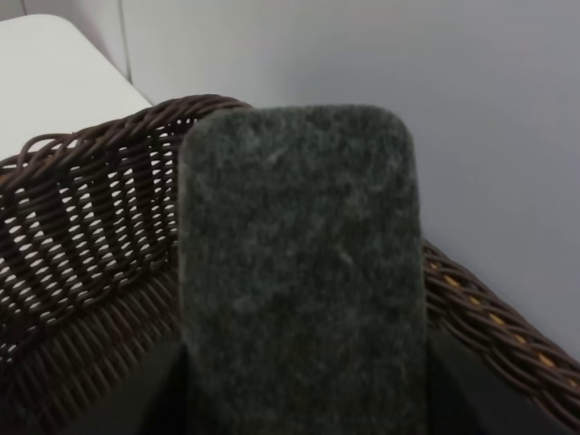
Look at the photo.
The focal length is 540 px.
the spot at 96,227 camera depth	281 millimeters.
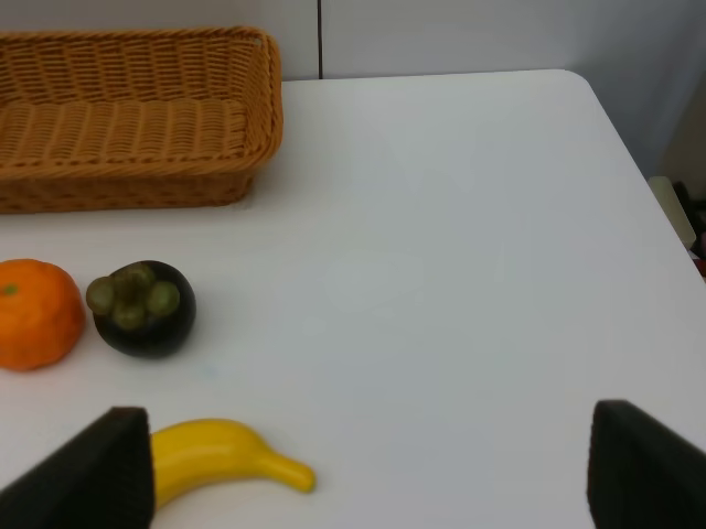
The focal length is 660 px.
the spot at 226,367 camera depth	441 millimeters.
